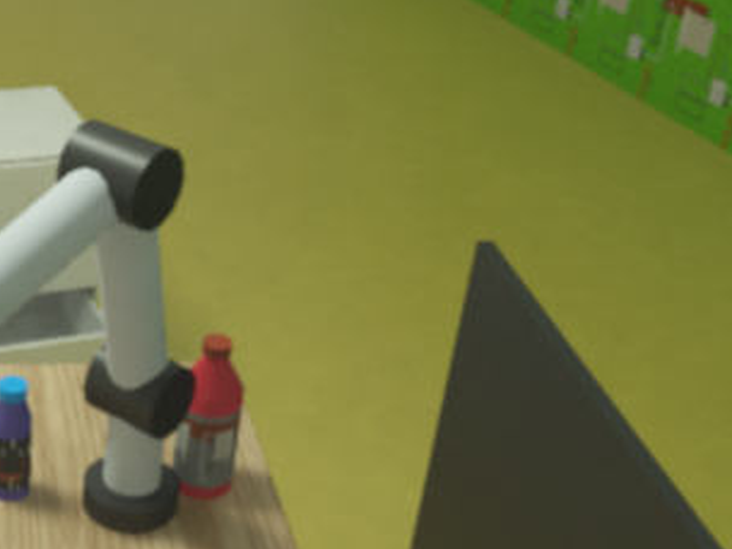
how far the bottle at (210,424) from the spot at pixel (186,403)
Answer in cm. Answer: Roughly 5 centimetres.
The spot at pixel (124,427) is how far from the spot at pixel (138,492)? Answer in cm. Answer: Roughly 8 centimetres.
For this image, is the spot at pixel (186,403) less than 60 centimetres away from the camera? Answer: No.
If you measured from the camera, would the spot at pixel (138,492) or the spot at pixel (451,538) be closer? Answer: The spot at pixel (138,492).
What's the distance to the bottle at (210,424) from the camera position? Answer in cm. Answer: Roughly 144 centimetres.
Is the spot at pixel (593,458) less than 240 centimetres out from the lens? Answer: Yes.
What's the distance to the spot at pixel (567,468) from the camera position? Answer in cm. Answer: Roughly 153 centimetres.
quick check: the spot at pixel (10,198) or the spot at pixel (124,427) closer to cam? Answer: The spot at pixel (124,427).
